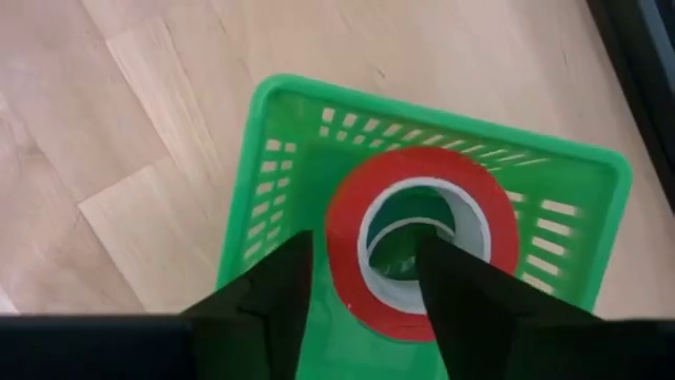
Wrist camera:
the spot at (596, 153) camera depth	4.0 in
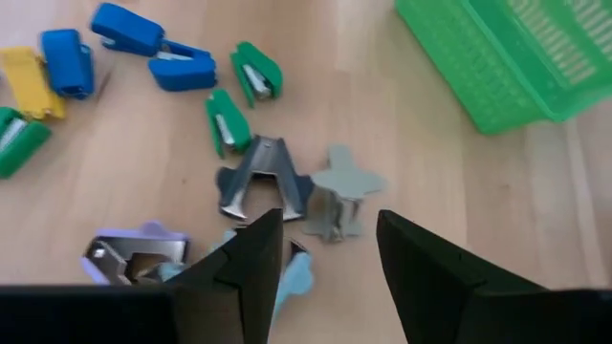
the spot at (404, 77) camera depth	8.8 in
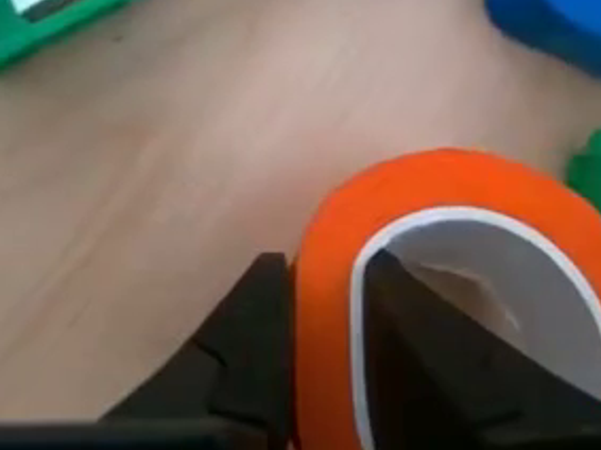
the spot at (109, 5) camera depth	4.3 in
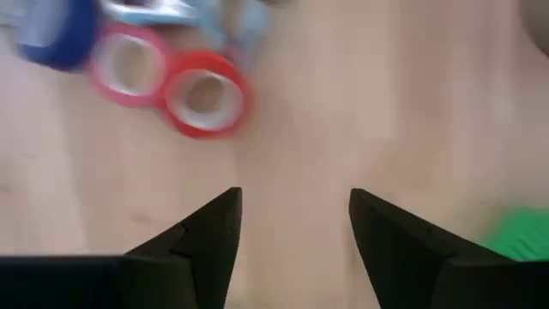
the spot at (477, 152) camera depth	9.3 in
